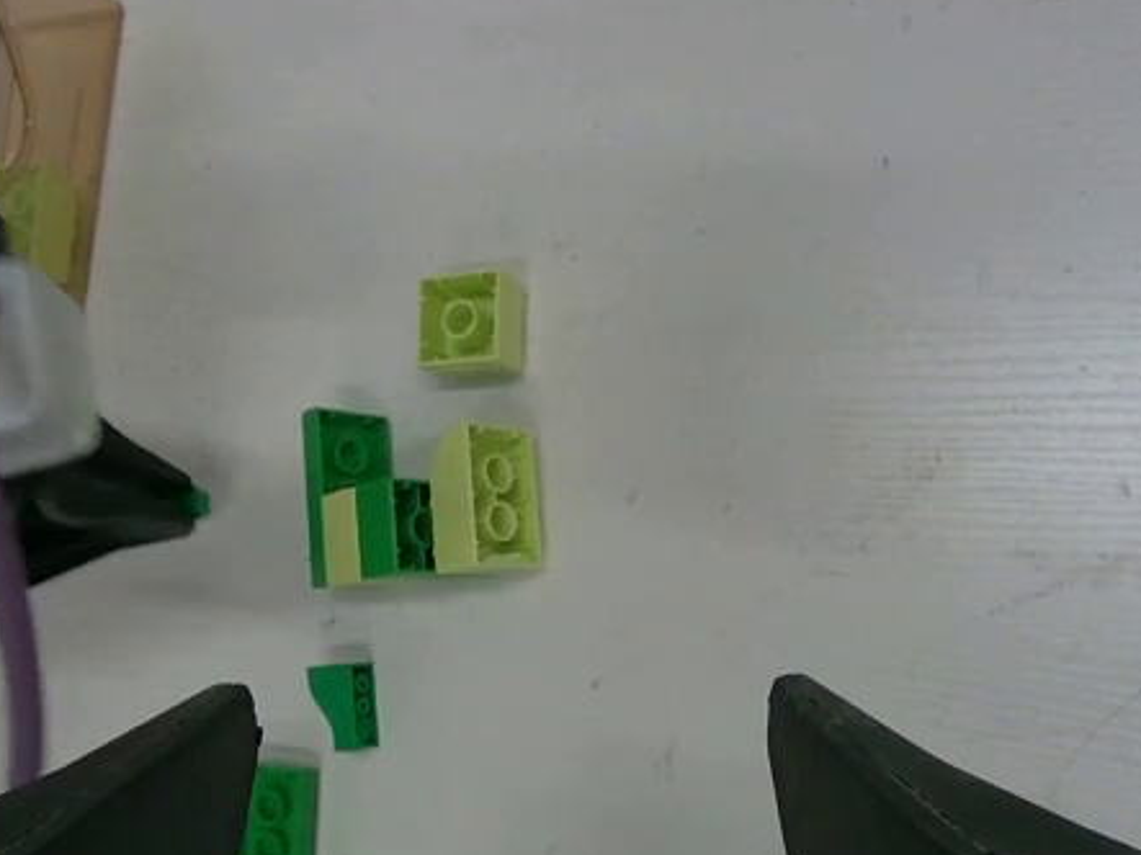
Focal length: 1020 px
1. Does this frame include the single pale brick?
yes
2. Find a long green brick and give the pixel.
(276, 845)
